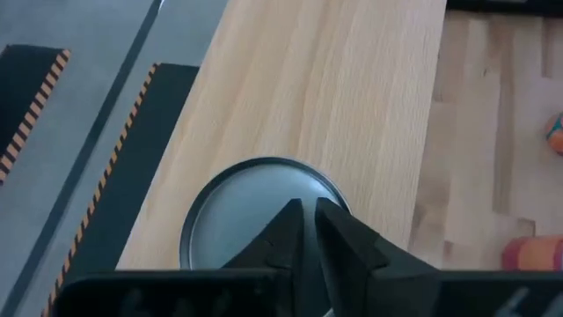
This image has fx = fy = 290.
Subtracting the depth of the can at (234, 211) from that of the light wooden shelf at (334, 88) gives 10 centimetres.
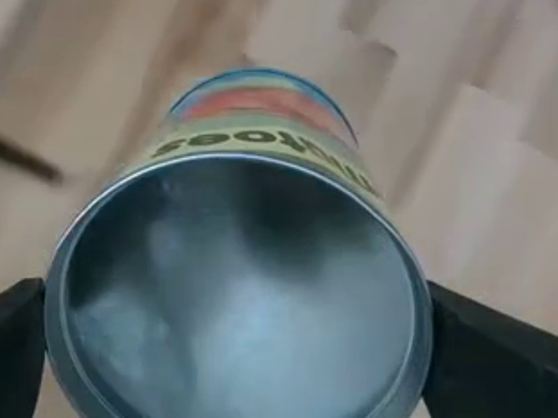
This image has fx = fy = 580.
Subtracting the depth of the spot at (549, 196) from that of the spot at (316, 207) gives -27 centimetres.
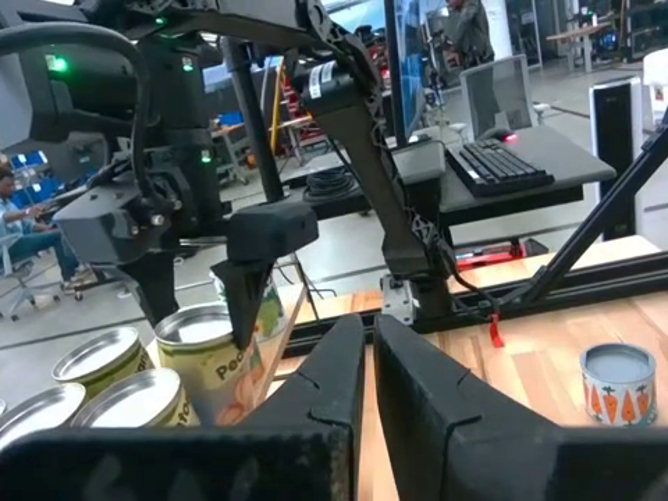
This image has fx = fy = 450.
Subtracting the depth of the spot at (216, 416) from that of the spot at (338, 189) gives 75 centimetres.
